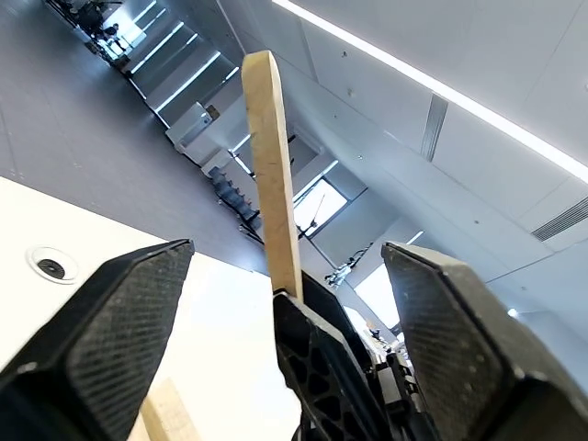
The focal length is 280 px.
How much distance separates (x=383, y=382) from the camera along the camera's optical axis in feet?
0.48

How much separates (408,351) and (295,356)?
45mm

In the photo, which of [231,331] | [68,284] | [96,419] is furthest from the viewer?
[231,331]

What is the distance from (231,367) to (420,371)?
0.45 meters

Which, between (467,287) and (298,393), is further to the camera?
(298,393)

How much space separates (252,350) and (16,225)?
0.41 metres

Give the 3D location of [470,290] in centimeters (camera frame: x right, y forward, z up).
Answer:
(3.8, 6.0, -1.2)

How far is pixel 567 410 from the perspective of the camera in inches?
1.58

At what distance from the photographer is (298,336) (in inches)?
4.30

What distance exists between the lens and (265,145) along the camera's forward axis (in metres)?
0.11

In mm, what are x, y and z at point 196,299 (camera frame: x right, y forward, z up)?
(-183, 523, -122)

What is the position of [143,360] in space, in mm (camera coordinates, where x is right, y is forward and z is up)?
(-38, 71, -32)

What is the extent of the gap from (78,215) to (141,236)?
119 mm

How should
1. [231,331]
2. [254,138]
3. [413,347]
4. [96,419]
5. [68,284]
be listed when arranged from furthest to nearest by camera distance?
[231,331] > [68,284] > [254,138] > [413,347] > [96,419]

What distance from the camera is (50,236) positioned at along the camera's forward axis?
1.128 ft

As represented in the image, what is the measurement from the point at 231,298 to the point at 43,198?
0.40 metres

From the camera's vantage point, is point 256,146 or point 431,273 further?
point 256,146

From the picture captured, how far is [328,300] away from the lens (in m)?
0.14

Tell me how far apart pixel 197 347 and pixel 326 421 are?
1.178 ft

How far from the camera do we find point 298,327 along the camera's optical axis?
109 millimetres

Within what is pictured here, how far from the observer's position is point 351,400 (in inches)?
4.41

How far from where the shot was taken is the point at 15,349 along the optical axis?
0.22 m
